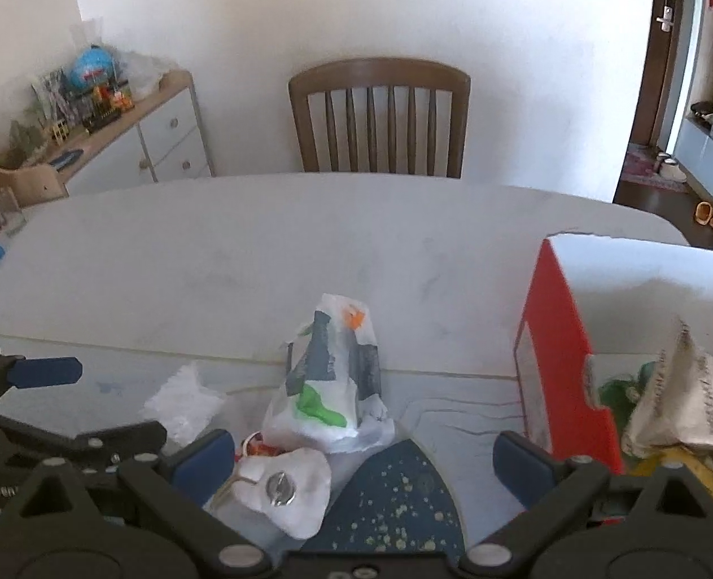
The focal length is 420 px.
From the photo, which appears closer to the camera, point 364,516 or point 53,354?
point 364,516

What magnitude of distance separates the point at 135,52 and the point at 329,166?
28.60 inches

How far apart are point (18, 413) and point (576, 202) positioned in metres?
0.664

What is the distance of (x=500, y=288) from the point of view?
0.367m

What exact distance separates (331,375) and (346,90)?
3.200ft

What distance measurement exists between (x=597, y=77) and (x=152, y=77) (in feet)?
4.055

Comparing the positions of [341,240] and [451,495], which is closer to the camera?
[451,495]

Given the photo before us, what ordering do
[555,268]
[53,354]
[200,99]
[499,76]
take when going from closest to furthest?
[555,268], [53,354], [499,76], [200,99]

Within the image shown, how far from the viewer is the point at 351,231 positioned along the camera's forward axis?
44.1cm

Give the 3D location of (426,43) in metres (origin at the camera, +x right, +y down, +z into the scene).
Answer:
(0.177, -0.656, 0.968)

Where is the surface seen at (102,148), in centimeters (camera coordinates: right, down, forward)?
(-54.2, -31.8, 75.1)

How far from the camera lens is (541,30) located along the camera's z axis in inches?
34.61

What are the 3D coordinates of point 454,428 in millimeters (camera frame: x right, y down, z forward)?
(66, 93, 269)

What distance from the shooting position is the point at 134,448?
0.181 meters

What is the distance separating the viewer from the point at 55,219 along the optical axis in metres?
0.567

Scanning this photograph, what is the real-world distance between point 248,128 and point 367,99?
38.3 centimetres

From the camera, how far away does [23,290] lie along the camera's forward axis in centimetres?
43.6

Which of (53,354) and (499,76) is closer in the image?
(53,354)

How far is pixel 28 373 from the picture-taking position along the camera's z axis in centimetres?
21.0

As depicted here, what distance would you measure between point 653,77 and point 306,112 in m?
2.577

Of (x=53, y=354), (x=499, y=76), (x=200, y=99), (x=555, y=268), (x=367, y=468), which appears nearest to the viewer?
(x=555, y=268)

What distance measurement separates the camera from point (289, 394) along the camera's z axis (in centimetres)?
26.0

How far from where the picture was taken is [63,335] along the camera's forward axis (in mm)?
365
